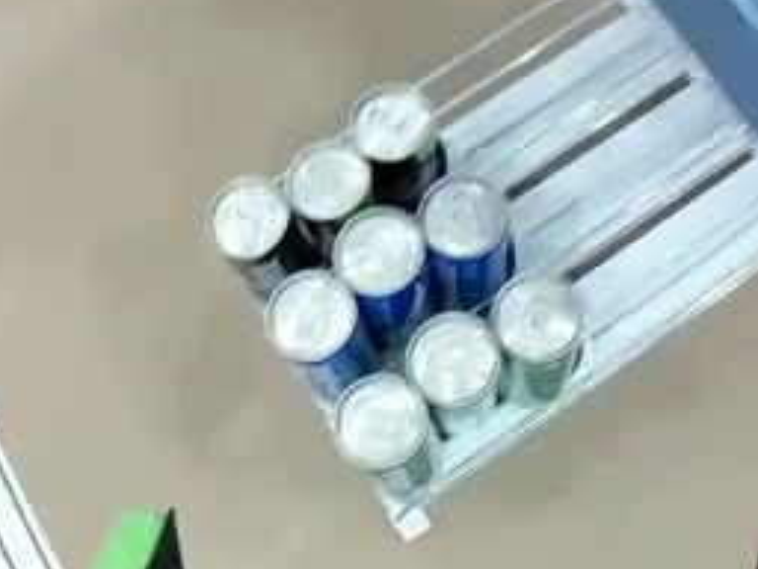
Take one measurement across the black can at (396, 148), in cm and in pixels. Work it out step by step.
Actual size ~ 4.8 cm
Edges: (369, 161), (439, 129)
Size in the image = sqrt((439 - 369)**2 + (161 - 129)**2) = 77 px
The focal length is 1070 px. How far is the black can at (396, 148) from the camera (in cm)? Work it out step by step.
Distance = focal length * actual size / size in the image = 1070 * 4.8 / 77 = 66.7 cm
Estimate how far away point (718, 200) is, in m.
0.751
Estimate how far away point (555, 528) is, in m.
0.685
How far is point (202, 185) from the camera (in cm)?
78.5
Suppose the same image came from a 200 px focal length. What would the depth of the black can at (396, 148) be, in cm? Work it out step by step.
Distance = focal length * actual size / size in the image = 200 * 4.8 / 77 = 12.5 cm
